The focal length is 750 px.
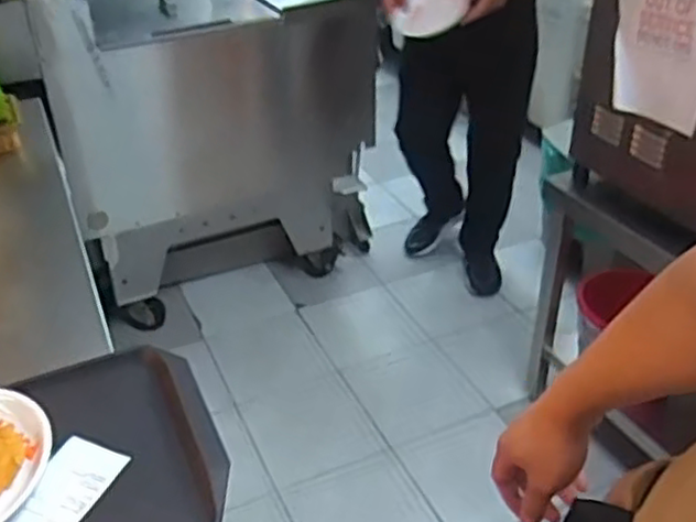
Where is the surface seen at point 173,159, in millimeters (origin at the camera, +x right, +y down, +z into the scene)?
(-476, -278, 2013)

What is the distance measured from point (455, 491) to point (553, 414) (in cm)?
122.5

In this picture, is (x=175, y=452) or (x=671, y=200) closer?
(x=175, y=452)

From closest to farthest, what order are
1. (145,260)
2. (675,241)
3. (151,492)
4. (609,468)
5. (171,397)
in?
1. (151,492)
2. (171,397)
3. (675,241)
4. (609,468)
5. (145,260)

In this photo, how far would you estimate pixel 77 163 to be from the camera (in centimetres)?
188.5

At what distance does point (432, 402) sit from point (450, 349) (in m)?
0.220

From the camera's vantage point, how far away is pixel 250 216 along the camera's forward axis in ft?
7.372

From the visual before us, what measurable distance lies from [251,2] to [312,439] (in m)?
1.195

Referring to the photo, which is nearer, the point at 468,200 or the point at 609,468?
the point at 609,468

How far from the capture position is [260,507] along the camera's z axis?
5.567 feet

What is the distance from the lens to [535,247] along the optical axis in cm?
272.2

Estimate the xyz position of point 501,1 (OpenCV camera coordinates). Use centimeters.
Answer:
(36.2, -61.4, 177.7)

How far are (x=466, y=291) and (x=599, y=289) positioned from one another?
2.296ft

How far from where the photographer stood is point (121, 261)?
2.102 metres

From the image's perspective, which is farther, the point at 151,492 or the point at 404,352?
the point at 404,352

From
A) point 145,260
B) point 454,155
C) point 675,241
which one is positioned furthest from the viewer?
point 454,155

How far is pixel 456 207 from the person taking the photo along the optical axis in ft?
8.580

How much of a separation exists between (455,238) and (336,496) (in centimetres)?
109.2

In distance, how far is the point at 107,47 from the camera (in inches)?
68.48

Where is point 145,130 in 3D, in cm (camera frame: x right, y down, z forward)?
(-52.9, -34.1, 192.2)

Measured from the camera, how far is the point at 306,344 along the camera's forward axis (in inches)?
87.69

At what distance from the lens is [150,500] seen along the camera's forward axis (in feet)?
2.487

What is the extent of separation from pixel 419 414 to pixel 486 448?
0.614 ft
